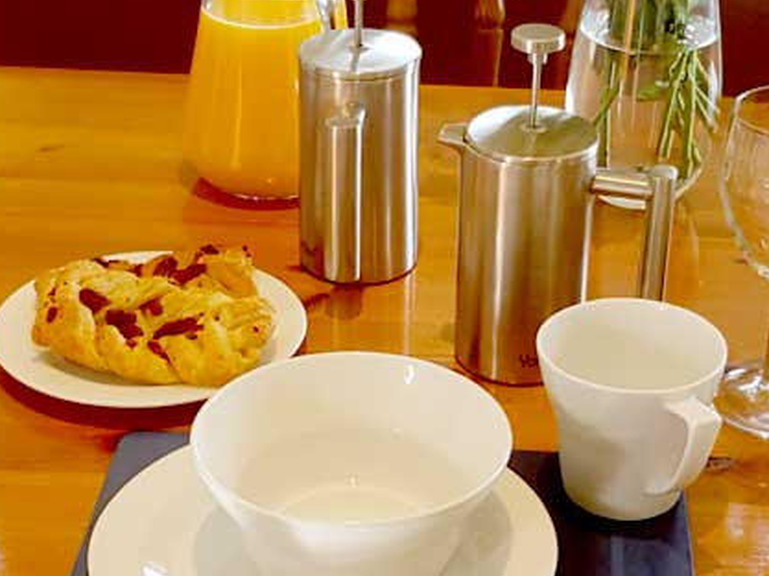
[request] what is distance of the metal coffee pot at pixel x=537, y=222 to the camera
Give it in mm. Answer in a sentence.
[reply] The depth of the metal coffee pot at pixel x=537, y=222 is 1485 mm.
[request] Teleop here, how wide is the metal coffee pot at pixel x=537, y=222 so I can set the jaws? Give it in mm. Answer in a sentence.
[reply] A grasp on the metal coffee pot at pixel x=537, y=222 requires a jaw opening of about 113 mm.
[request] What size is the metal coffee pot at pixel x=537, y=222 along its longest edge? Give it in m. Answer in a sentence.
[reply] At its longest, the metal coffee pot at pixel x=537, y=222 measures roughly 0.187 m.
